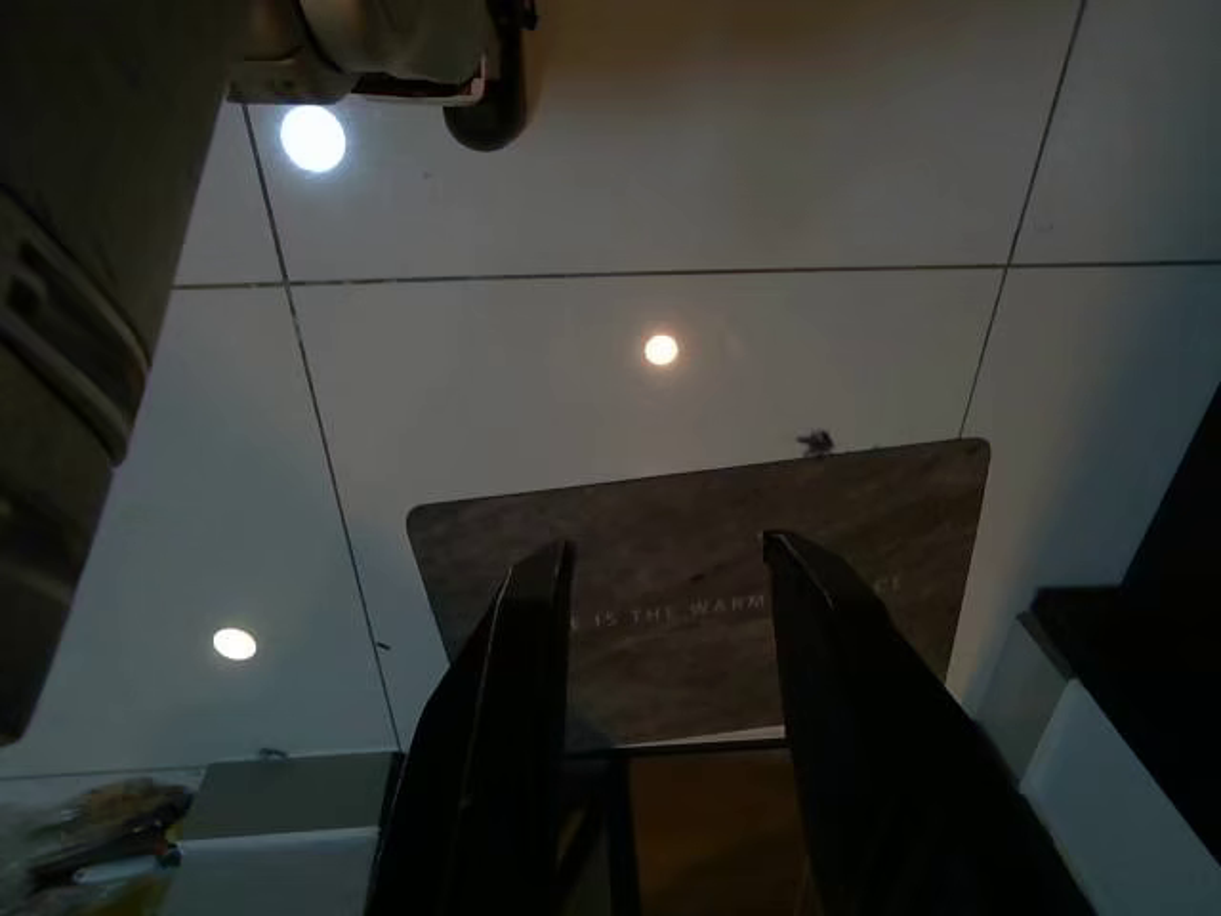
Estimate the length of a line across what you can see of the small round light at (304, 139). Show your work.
True span ≈ 4.6 cm
Edge pixels: (281, 139), (344, 139)
Span in pixels = 344 - 281 = 63 px
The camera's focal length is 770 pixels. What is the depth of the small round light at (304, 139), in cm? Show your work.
Depth = focal length · true span / span in pixels = 770 · 4.6 / 63 = 56.2 cm
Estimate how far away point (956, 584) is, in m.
0.828
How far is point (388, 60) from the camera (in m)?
0.278
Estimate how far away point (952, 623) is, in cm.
85.7
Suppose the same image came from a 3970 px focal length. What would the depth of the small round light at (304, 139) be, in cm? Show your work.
Depth = focal length · true span / span in pixels = 3970 · 4.6 / 63 = 289.9 cm
